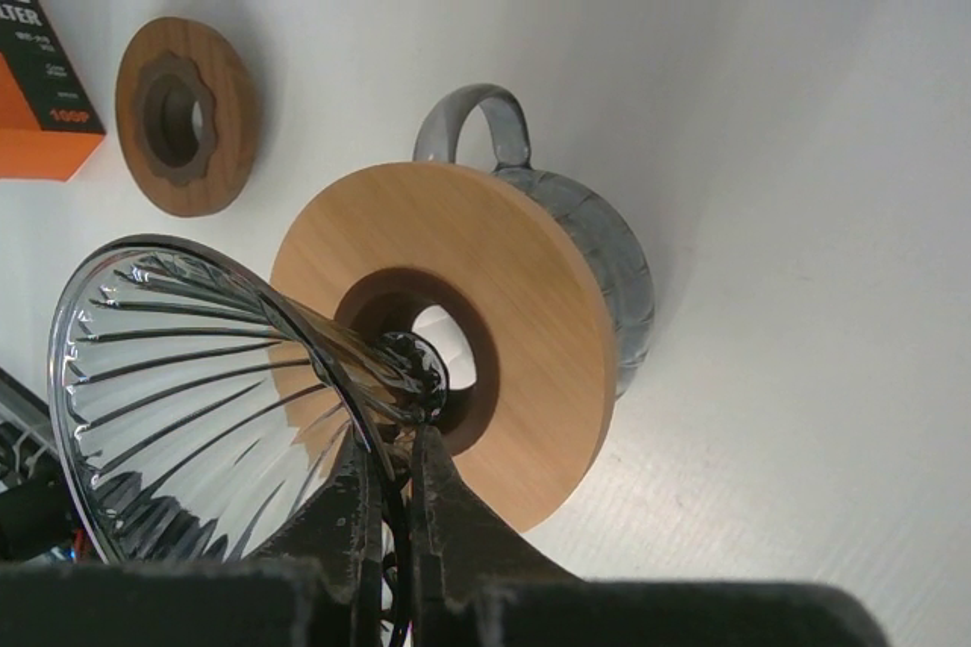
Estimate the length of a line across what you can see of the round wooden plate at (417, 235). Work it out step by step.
Real size ≈ 10.6 cm
Edges: (341, 179), (601, 443)
Size in pixels = sqrt((601 - 341)^2 + (443 - 179)^2) = 371 px
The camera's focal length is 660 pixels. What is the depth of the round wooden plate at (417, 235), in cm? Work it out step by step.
Distance from the camera = focal length * real size / size in pixels = 660 * 10.6 / 371 = 18.9 cm
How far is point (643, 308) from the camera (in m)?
0.25
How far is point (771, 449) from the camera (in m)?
0.25
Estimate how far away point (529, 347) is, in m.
0.17
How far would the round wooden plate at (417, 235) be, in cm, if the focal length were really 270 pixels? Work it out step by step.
Distance from the camera = focal length * real size / size in pixels = 270 * 10.6 / 371 = 7.7 cm
